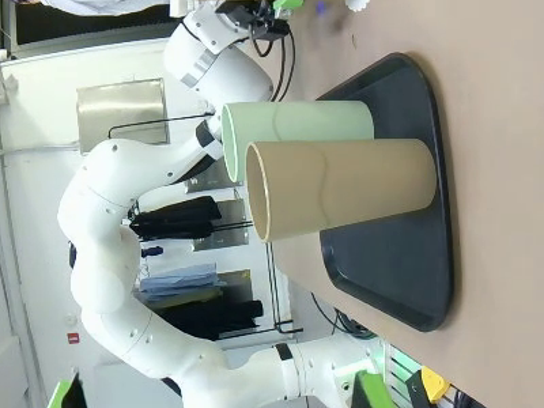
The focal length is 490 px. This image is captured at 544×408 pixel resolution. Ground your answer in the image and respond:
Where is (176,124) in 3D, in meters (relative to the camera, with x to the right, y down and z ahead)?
(-0.851, -0.725, 4.348)

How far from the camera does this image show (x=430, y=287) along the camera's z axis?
0.45 m

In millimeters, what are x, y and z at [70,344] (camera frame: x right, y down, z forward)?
(-1834, 1276, 4104)

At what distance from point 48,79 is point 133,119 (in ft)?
3.03

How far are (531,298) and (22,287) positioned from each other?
14.865 feet

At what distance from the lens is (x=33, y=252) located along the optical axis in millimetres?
4092

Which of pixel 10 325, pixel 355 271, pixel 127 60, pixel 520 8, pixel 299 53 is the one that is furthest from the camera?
pixel 127 60

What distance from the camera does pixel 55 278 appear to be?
13.512 feet

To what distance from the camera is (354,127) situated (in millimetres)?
526

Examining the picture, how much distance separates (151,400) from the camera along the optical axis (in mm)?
4206

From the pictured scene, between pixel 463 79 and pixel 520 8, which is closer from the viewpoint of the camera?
pixel 520 8

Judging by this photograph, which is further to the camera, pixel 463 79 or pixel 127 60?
pixel 127 60

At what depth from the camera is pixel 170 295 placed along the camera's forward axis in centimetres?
419.8

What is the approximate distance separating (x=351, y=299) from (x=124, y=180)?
0.38 m

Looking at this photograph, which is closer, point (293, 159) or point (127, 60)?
point (293, 159)

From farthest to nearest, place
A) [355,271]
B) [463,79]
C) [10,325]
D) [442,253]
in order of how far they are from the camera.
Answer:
[10,325]
[355,271]
[442,253]
[463,79]

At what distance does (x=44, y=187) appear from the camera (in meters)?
4.13

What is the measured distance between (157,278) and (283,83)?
11.817ft

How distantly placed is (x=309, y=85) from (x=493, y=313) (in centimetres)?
46.7

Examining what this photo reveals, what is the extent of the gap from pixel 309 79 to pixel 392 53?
288 mm

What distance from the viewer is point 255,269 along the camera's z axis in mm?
4353

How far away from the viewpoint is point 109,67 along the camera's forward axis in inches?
168.48

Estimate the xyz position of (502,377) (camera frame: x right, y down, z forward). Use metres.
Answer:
(0.186, 0.132, 0.346)
